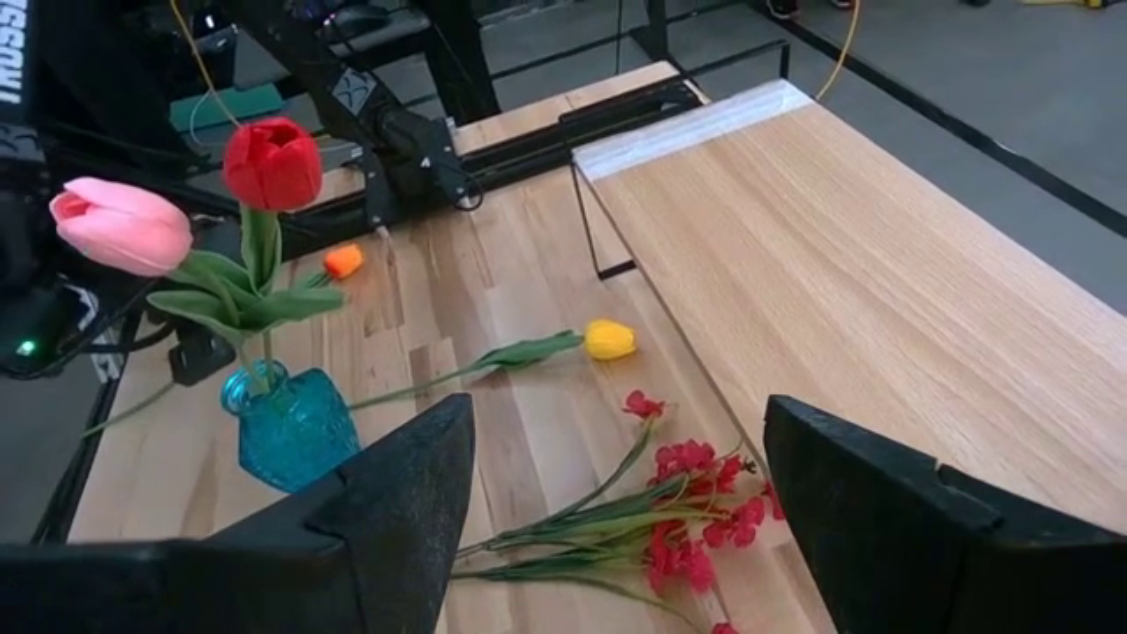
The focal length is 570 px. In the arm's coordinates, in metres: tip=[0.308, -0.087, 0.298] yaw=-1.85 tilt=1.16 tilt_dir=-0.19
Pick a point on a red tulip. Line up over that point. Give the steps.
Red tulip: at (272, 157)
Spot straight below the gripper: below the image
Error right in the image ~ -0.118 m
Error up in the image ~ 0.117 m
Image right, in the arm's axes = (cos(yaw), sin(yaw)) = (cos(-1.85), sin(-1.85)) = (-0.276, -0.961)
Image up, in the arm's axes = (-sin(yaw), cos(yaw)) = (0.961, -0.276)
Move = error right * image right + error up * image up = -0.118 * (-0.276, -0.961) + 0.117 * (0.961, -0.276) = (0.145, 0.081) m
Target = tip + move = (0.308, -0.087) + (0.145, 0.081) = (0.453, -0.006) m
Distance to move = sqrt(0.145**2 + 0.081**2) = 0.166 m
Lined up before moving (within 0.02 m)? 0.166 >= 0.02, so no
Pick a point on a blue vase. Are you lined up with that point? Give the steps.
Blue vase: at (300, 439)
Spot straight below the gripper: below the image
Error right in the image ~ -0.258 m
Error up in the image ~ 0.163 m
Image right, in the arm's axes = (cos(yaw), sin(yaw)) = (cos(-1.85), sin(-1.85)) = (-0.276, -0.961)
Image up, in the arm's axes = (-sin(yaw), cos(yaw)) = (0.961, -0.276)
Move = error right * image right + error up * image up = -0.258 * (-0.276, -0.961) + 0.163 * (0.961, -0.276) = (0.228, 0.203) m
Target = tip + move = (0.308, -0.087) + (0.228, 0.203) = (0.536, 0.116) m
Distance to move = sqrt(0.228**2 + 0.203**2) = 0.305 m
Lined up (within 0.02 m)? 0.305 >= 0.02, so no
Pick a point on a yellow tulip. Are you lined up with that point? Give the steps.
Yellow tulip: at (608, 337)
Spot straight below the gripper: below the image
Error right in the image ~ -0.038 m
Error up in the image ~ 0.274 m
Image right, in the arm's axes = (cos(yaw), sin(yaw)) = (cos(-1.85), sin(-1.85)) = (-0.276, -0.961)
Image up, in the arm's axes = (-sin(yaw), cos(yaw)) = (0.961, -0.276)
Move = error right * image right + error up * image up = -0.038 * (-0.276, -0.961) + 0.274 * (0.961, -0.276) = (0.274, -0.039) m
Target = tip + move = (0.308, -0.087) + (0.274, -0.039) = (0.582, -0.126) m
Distance to move = sqrt(0.274**2 + (-0.039)**2) = 0.277 m
Lined up (within 0.02 m)? 0.277 >= 0.02, so no
